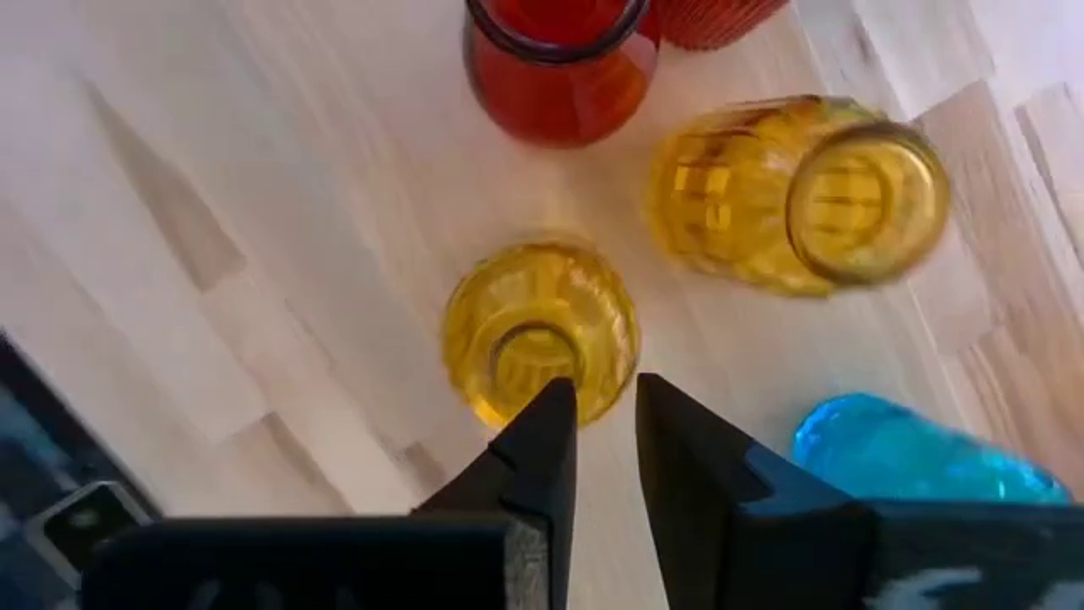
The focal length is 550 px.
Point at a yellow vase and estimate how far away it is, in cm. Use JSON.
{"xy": [800, 209], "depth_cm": 12.1}
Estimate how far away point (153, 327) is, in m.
0.289
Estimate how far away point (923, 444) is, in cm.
19.4
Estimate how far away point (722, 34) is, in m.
0.195
